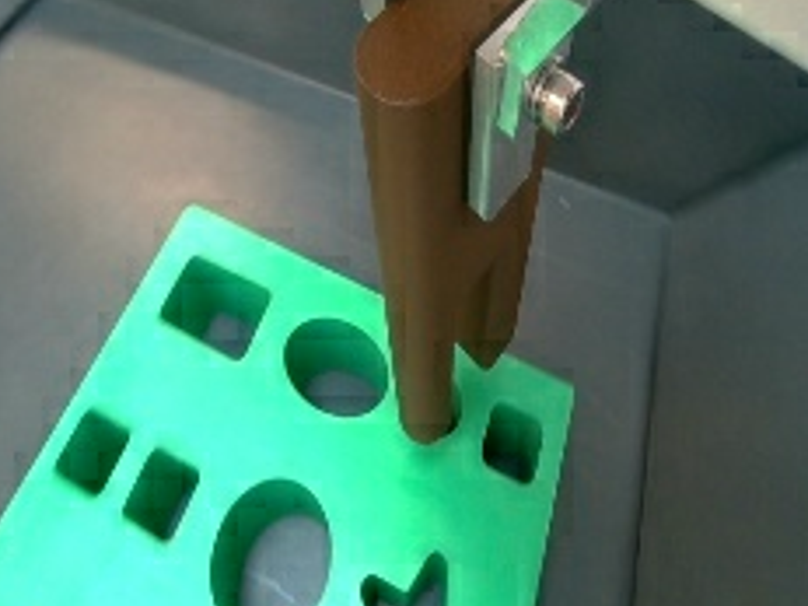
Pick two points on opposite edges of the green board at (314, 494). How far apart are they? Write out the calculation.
True size ≈ 23.8 cm
Opposite edges: (48, 445), (543, 537)
Size in the image = √((543 - 48)² + (537 - 445)²) = 503 px
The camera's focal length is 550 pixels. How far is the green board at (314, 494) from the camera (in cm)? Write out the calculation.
Distance from the camera = focal length × true size / size in the image = 550 × 23.8 / 503 = 26.0 cm
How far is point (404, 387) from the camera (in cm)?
20.0
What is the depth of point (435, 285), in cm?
15.5
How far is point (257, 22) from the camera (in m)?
0.426
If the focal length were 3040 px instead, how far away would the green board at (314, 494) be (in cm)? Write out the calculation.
Distance from the camera = focal length × true size / size in the image = 3040 × 23.8 / 503 = 143.8 cm
